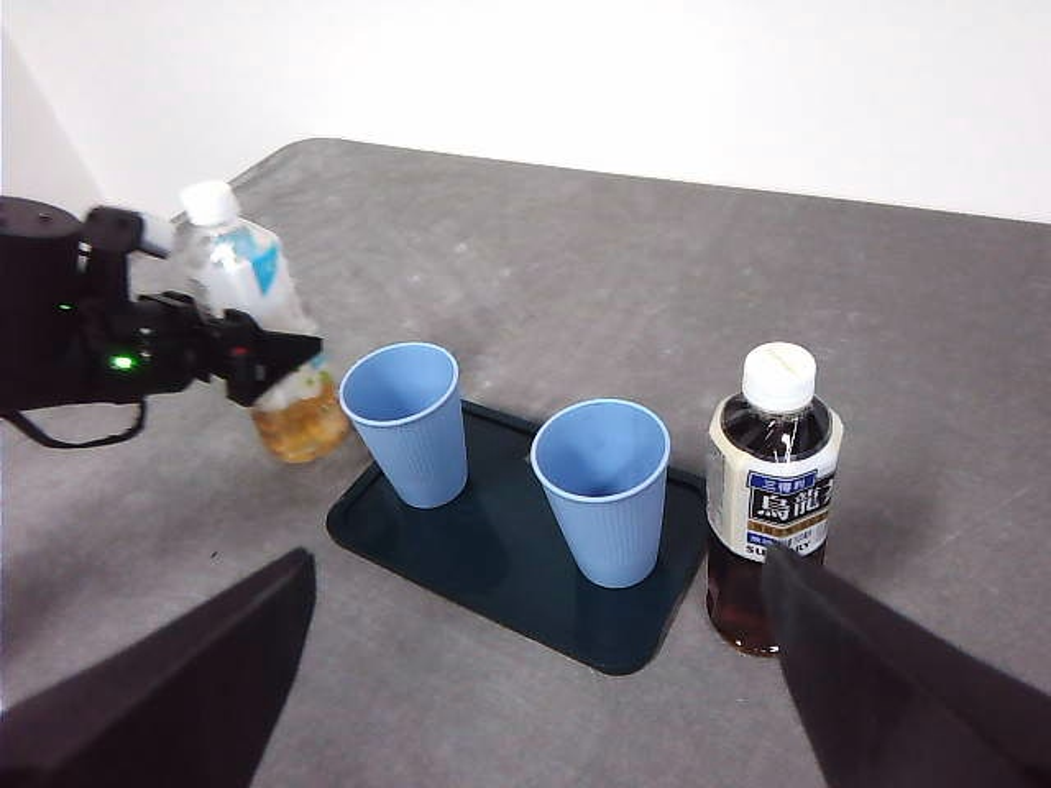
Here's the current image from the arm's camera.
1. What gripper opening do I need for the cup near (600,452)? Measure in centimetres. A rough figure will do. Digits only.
7
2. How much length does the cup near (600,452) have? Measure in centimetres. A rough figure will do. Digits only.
12
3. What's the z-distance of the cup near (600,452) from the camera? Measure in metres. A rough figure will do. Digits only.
0.49
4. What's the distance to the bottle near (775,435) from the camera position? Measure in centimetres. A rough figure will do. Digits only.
34
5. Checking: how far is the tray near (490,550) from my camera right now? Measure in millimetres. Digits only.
522
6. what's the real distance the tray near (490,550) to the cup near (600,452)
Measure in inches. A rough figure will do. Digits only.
4
